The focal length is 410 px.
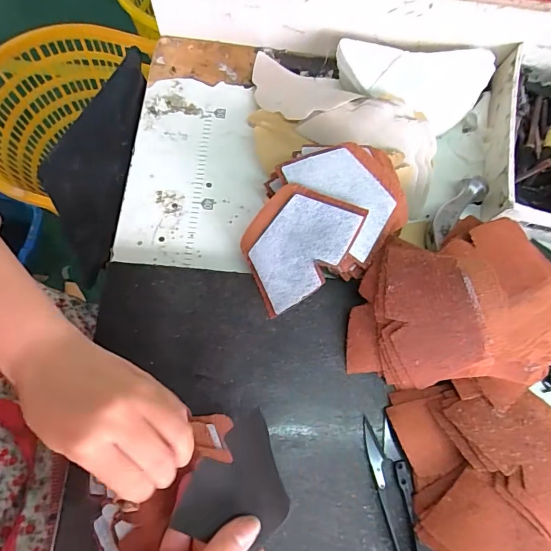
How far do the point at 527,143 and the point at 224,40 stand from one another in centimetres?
32.2

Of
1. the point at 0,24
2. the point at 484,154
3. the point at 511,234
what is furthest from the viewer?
the point at 0,24

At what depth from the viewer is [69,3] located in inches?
54.18

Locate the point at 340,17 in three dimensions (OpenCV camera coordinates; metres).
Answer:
(0.061, -0.243, 0.384)

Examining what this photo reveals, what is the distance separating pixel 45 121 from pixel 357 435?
114.9cm

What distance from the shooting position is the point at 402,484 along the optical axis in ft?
1.000

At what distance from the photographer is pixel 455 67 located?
1.280 ft

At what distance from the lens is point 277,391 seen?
32.2 cm

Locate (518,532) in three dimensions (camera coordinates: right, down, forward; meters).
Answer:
(0.164, 0.173, 0.276)

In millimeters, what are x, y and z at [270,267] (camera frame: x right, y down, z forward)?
(-4, -6, 335)

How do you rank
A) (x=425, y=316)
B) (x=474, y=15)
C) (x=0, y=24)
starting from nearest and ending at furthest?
(x=425, y=316) → (x=474, y=15) → (x=0, y=24)

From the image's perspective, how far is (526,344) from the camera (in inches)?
12.01

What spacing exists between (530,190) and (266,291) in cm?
27.0

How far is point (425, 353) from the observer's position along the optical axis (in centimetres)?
30.5

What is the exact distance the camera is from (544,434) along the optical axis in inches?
12.04

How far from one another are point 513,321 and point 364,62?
0.266m

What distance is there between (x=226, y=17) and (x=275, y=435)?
15.29 inches

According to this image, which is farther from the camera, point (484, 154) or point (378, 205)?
point (484, 154)

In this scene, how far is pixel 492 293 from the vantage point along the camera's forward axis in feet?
0.935

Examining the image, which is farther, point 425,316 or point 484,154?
point 484,154

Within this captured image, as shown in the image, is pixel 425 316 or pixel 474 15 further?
pixel 474 15

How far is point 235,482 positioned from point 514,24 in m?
0.453

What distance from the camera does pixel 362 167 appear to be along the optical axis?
334 millimetres
